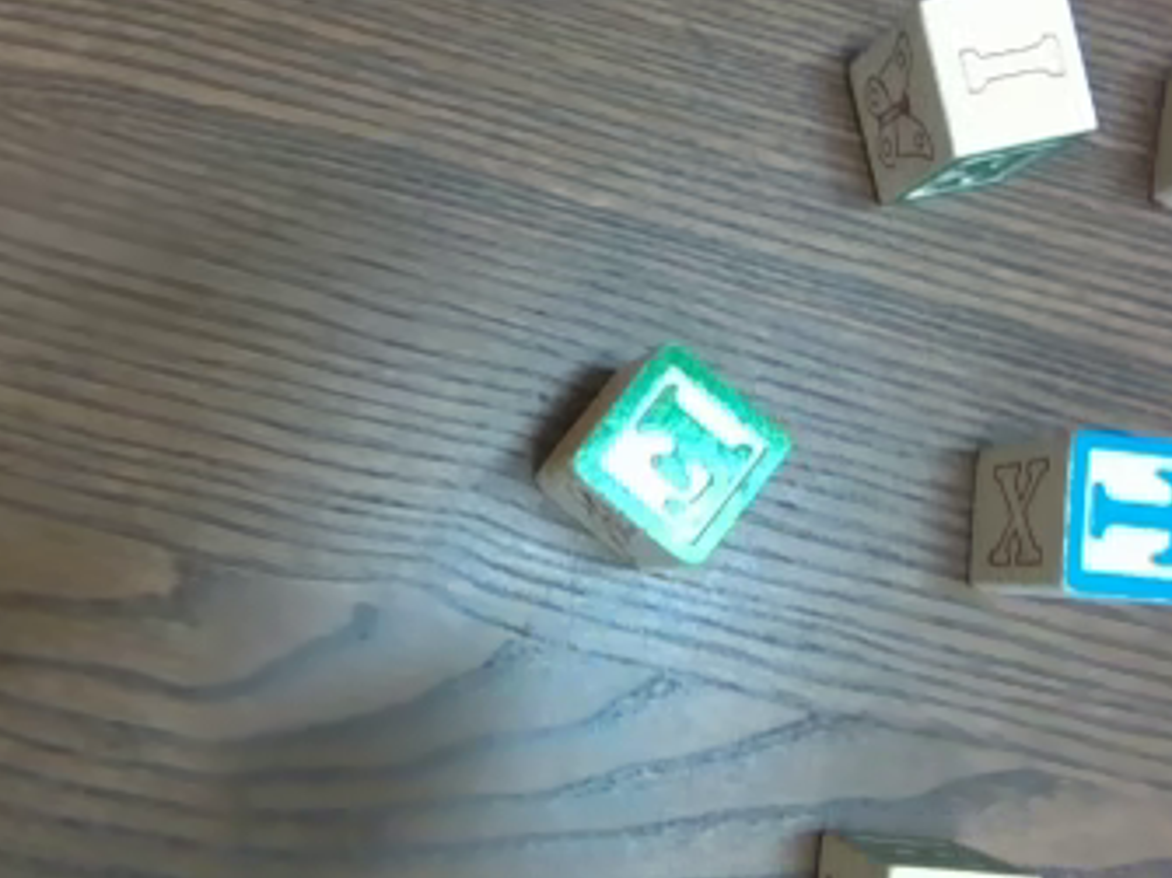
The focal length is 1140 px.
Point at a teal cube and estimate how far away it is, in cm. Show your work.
Pixel: (662, 456)
Opposite edges: (591, 401), (736, 522)
Span in the image = √((736 - 591)² + (522 - 401)²) = 189 px
Actual span ≈ 3.4 cm
Depth = focal length × actual span / span in the image = 1140 × 3.4 / 189 = 20.5 cm
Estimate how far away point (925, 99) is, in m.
0.216
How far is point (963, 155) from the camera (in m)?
0.210
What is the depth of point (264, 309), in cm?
22.6
